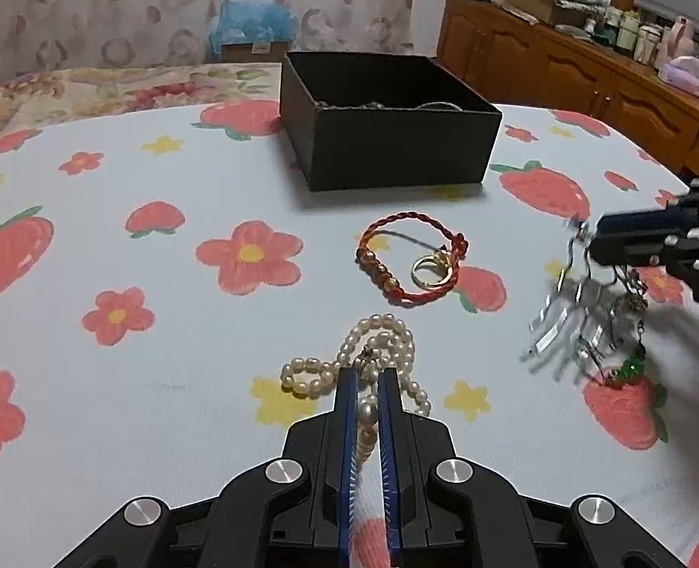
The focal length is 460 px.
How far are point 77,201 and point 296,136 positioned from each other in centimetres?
15.7

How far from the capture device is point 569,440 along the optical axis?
0.170 m

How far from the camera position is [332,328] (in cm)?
20.4

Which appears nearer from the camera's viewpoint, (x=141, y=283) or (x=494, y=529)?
(x=494, y=529)

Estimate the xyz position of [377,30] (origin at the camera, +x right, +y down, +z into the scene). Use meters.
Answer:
(0.129, -1.242, 1.995)

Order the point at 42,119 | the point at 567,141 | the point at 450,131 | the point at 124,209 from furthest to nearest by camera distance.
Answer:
the point at 42,119 → the point at 567,141 → the point at 450,131 → the point at 124,209

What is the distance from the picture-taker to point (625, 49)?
4.690 feet

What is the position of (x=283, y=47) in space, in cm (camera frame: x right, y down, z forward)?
(-29.6, -102.5, 178.0)

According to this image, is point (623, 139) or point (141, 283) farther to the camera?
point (623, 139)

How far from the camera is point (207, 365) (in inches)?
7.12

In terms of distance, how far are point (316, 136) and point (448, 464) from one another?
214 millimetres

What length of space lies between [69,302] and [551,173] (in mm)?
357

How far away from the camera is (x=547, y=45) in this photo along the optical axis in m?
1.488

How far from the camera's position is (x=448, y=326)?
212mm

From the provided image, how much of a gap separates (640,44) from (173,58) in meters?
2.019

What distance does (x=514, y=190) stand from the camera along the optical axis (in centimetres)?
31.7

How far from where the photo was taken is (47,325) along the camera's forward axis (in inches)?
7.18

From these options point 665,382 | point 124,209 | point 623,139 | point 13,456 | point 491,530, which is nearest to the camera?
point 491,530

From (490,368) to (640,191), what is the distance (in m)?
0.287

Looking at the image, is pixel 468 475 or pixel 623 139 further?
pixel 623 139

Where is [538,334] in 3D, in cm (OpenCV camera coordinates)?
(9.4, 2.6, 21.3)

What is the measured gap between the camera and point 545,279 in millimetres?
246
